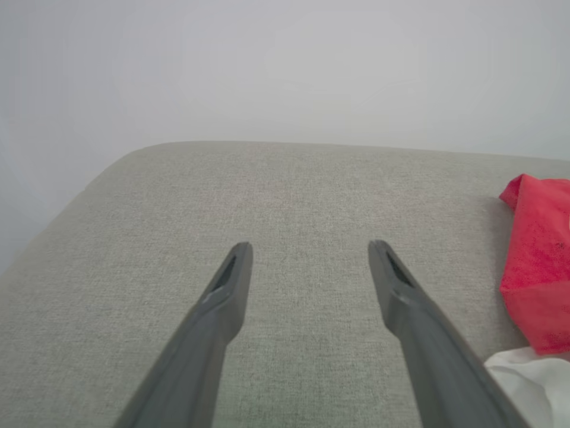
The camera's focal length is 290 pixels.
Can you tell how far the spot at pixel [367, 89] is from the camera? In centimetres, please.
52.3 centimetres.

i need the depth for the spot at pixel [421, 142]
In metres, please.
0.584 metres.

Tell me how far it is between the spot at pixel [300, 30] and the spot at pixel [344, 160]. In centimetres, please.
25.5 centimetres.

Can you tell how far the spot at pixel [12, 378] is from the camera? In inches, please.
7.5 inches.

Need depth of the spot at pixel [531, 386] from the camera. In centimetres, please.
16.4 centimetres.

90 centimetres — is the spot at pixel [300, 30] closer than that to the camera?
Yes.

